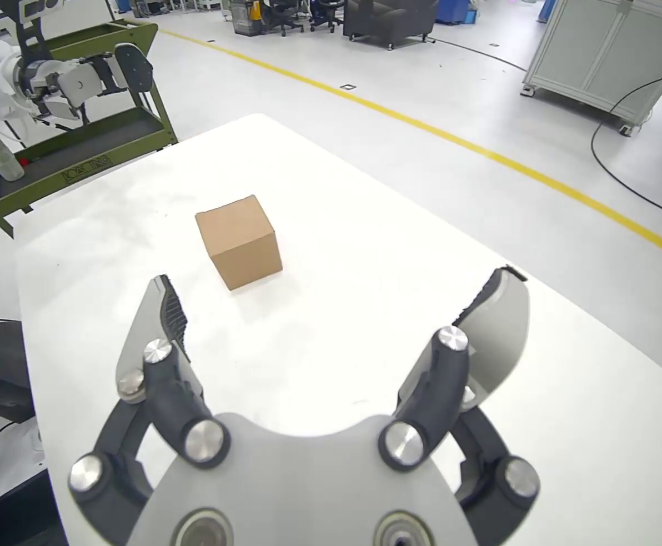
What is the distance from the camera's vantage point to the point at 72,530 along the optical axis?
0.216 metres

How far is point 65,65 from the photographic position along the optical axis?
0.906ft

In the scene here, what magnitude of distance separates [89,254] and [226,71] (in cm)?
298.0

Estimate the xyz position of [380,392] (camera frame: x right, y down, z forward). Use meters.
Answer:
(0.052, 0.133, 0.300)

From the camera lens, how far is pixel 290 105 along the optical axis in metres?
2.040

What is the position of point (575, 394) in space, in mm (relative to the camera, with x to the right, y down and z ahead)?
(274, 137, 299)

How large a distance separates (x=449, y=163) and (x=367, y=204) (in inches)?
56.64

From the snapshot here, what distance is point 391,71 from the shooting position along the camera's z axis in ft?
8.315

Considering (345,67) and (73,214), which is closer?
(73,214)

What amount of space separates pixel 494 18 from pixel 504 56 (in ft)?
7.329

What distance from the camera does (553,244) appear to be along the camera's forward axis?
1265mm

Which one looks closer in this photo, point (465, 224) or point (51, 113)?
point (51, 113)

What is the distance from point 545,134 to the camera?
6.233ft

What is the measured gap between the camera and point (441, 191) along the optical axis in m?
1.463

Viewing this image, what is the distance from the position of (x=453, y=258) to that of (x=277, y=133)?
478 millimetres

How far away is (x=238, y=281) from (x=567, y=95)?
10.079 ft

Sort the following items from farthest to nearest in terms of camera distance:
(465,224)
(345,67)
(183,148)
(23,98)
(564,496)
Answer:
(345,67) > (465,224) > (183,148) > (23,98) > (564,496)

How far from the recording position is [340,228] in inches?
17.19

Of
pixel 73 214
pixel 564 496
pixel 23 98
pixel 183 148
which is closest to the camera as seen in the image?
pixel 564 496

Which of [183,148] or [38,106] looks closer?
[38,106]

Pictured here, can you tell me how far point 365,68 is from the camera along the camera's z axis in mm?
2577

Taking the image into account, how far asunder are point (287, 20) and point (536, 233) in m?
4.171

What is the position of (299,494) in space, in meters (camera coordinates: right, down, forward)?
(-0.006, 0.043, 0.051)
